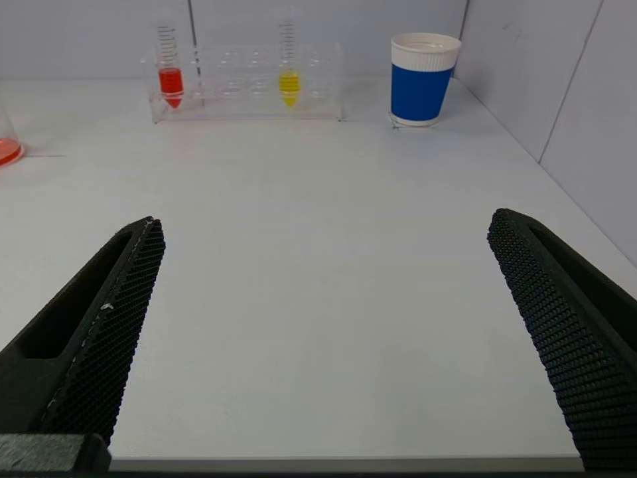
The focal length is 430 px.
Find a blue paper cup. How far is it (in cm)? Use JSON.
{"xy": [424, 52], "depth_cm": 45.4}
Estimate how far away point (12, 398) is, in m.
0.069
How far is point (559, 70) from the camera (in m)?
0.408
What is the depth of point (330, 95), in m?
0.548
